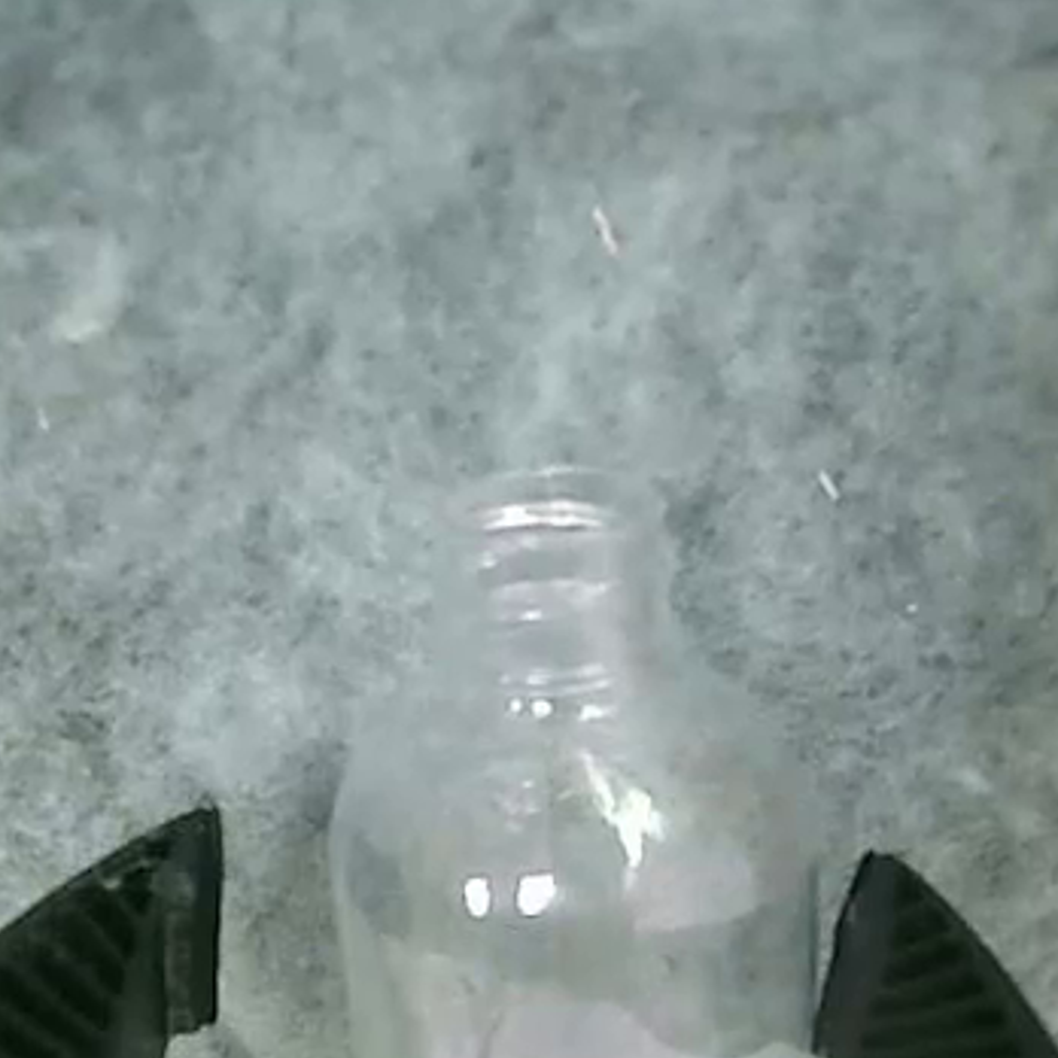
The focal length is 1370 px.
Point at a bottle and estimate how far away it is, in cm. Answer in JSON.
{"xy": [573, 855], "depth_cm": 13.5}
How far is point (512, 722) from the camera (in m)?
0.132
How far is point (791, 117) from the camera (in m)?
0.119
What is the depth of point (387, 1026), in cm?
14.4
